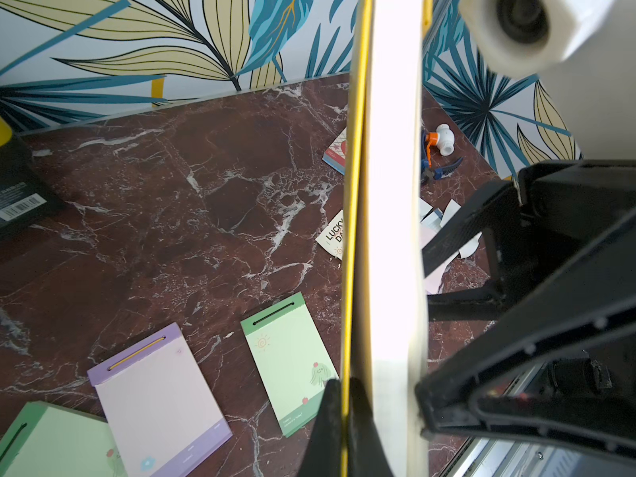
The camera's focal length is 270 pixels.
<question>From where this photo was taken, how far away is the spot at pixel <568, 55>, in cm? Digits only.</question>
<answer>7.1</answer>
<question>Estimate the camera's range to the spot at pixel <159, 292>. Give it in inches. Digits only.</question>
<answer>15.3</answer>
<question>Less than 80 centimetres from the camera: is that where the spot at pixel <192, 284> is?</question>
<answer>yes</answer>
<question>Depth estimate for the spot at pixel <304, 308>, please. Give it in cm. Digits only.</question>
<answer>39.8</answer>
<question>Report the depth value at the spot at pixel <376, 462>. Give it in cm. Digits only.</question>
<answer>6.0</answer>
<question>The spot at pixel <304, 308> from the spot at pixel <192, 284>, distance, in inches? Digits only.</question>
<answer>6.4</answer>
